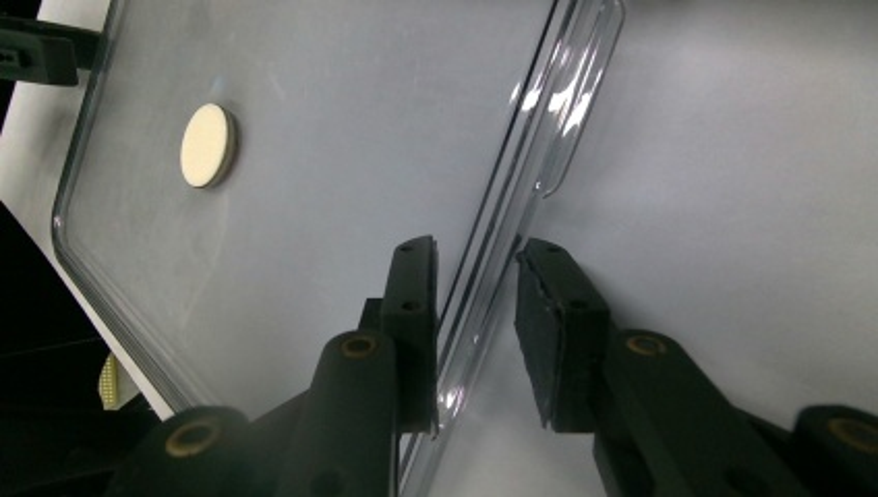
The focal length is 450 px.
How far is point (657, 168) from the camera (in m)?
0.095
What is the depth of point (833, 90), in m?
0.081
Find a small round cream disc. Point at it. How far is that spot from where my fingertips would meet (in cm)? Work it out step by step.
Where the fingertips would meet: pixel (473, 273), depth ≈ 11.2 cm
Small round cream disc: pixel (208, 137), depth ≈ 18.3 cm
Forward = object depth - fingertip depth = 18.3 - 11.2 = 7.1 cm
Right of the fingertips ≈ -10.3 cm
Down from the fingertips ≈ -5.2 cm
Total distance = √(forward² + right² + down²) = √(7.1² + (-10.3)² + (-5.2)²) = 13.5 cm
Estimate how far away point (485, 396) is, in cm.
11.1
